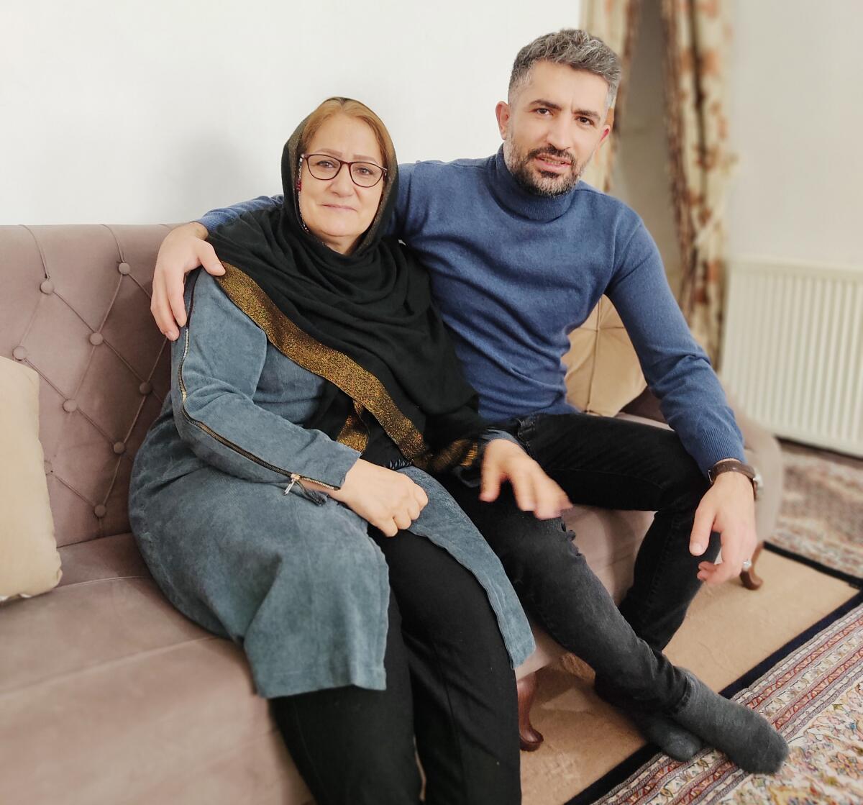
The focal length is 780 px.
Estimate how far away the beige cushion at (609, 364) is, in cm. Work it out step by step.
Endpoints: (604, 296), (604, 416)
Actual span: about 31.1 cm
Span in the image = 416 - 296 = 120 px
Distance from the camera = focal length * actual span / span in the image = 780 * 31.1 / 120 = 202.2 cm
